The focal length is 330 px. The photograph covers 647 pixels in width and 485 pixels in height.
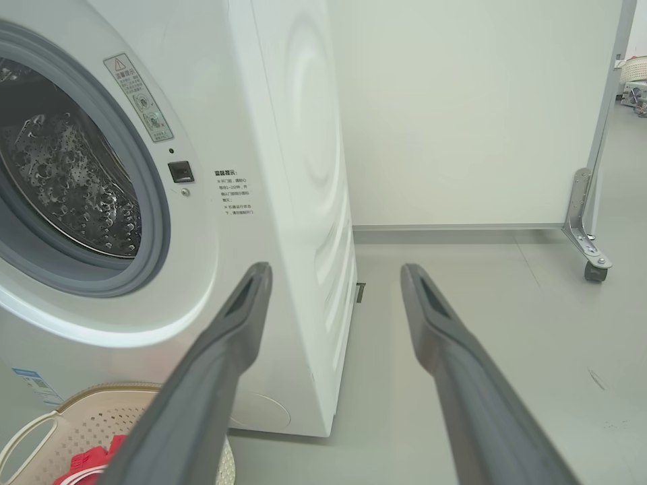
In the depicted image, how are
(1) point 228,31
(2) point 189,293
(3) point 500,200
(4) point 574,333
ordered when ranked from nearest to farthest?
(1) point 228,31
(2) point 189,293
(4) point 574,333
(3) point 500,200

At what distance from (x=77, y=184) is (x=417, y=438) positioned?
753 millimetres

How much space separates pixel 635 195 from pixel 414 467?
4.165ft

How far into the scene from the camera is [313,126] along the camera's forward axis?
0.472 meters

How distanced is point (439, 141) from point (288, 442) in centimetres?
76.7

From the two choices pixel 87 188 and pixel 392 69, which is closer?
pixel 87 188

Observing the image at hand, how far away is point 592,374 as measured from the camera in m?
0.585

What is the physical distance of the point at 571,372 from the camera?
1.951 feet

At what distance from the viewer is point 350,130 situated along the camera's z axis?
87.9 cm

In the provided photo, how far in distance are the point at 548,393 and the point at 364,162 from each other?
67.0 centimetres

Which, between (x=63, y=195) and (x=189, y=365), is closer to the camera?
(x=189, y=365)

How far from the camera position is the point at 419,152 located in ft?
2.884

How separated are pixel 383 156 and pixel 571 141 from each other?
456 millimetres

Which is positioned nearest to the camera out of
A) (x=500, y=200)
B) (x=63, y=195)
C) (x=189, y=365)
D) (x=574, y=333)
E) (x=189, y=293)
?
(x=189, y=365)

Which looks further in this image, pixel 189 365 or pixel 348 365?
pixel 348 365

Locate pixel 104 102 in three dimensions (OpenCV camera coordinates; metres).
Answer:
(-0.214, -0.136, 0.320)

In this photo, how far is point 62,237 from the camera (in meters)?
0.522

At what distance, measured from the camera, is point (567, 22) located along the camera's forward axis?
0.699m

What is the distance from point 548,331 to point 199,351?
812mm

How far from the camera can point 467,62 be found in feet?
2.514

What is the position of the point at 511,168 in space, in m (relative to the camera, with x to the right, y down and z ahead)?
(0.481, -0.192, 0.862)

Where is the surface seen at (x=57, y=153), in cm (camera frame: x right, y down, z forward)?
(-46.0, -15.3, 56.1)

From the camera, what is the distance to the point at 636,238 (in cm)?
92.6
